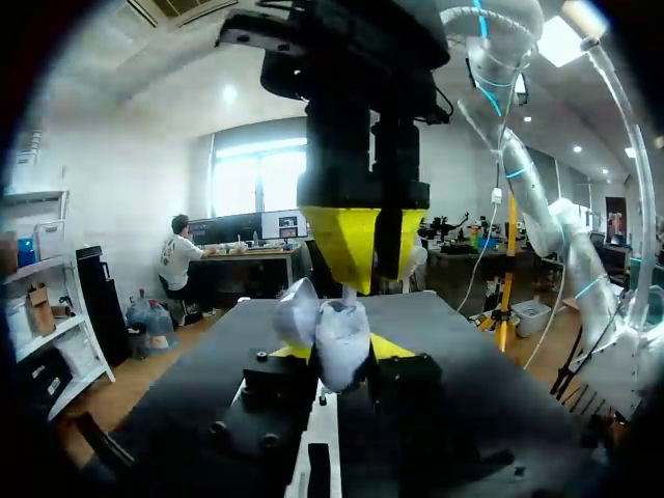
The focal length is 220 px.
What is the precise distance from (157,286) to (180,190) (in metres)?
1.356

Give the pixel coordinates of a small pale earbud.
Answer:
[350,296]

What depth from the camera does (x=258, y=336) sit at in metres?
0.467

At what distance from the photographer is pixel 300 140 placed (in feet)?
8.809

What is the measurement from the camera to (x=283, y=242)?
2534 millimetres

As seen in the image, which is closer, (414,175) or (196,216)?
(414,175)

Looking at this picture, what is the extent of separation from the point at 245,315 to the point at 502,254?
6.153 feet

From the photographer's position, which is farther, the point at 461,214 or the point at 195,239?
the point at 461,214

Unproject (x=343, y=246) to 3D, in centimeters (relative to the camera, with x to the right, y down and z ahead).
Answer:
(0.1, -0.2, 7.5)

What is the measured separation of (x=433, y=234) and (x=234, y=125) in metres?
2.946

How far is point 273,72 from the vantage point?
0.297 feet

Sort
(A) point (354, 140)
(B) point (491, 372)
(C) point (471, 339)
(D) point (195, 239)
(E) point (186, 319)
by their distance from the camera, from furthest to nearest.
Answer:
(D) point (195, 239)
(E) point (186, 319)
(C) point (471, 339)
(B) point (491, 372)
(A) point (354, 140)

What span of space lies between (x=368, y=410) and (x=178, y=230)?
2452mm

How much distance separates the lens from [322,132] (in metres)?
0.066

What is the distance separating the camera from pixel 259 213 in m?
2.506

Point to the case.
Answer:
(334, 334)

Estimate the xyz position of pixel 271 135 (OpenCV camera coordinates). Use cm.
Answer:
(-99.5, -167.3, 265.3)

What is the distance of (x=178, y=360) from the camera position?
325mm

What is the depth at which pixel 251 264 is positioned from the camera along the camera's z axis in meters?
2.723
